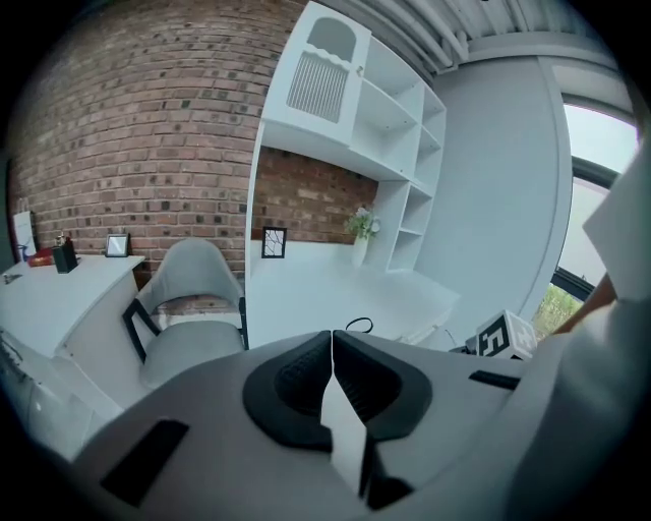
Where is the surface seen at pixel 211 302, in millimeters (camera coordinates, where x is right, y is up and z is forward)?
(-670, -253, 736)

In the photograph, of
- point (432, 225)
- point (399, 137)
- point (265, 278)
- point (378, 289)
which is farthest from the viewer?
point (432, 225)

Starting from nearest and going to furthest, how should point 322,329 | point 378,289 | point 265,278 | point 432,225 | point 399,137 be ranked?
point 322,329
point 265,278
point 378,289
point 399,137
point 432,225

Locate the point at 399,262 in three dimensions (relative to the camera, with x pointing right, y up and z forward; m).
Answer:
(0.501, -0.026, 1.036)

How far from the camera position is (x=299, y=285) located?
0.536 m

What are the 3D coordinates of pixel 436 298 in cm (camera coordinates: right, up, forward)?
(51.6, -19.2, 63.5)

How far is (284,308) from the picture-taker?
1.324 feet

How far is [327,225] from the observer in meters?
0.902

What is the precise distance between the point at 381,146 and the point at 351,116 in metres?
0.469

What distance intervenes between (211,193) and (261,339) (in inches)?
25.99

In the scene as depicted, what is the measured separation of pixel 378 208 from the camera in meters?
0.871

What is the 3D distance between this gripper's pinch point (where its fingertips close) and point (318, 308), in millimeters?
337

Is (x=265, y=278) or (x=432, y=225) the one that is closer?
(x=265, y=278)

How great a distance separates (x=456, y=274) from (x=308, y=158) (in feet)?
3.494

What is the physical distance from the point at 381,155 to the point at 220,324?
4.170 ft

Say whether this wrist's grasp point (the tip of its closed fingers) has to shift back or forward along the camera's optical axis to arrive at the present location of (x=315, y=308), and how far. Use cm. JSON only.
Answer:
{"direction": "forward", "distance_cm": 32.0}

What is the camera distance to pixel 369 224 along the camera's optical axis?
2.288 ft

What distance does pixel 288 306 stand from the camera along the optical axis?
0.413 m

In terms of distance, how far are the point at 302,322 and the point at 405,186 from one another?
0.780 meters

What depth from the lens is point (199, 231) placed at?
592 mm

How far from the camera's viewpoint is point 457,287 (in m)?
0.769

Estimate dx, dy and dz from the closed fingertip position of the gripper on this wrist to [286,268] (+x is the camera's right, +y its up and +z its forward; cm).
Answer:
(-19.1, 1.1, 54.3)

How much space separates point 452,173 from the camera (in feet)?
2.497

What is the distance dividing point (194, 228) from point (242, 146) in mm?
435

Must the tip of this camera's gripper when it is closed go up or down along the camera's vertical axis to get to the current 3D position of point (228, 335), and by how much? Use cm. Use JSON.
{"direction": "down", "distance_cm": 29.5}

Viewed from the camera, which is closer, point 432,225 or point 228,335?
point 228,335

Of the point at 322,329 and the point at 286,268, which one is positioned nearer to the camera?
the point at 322,329
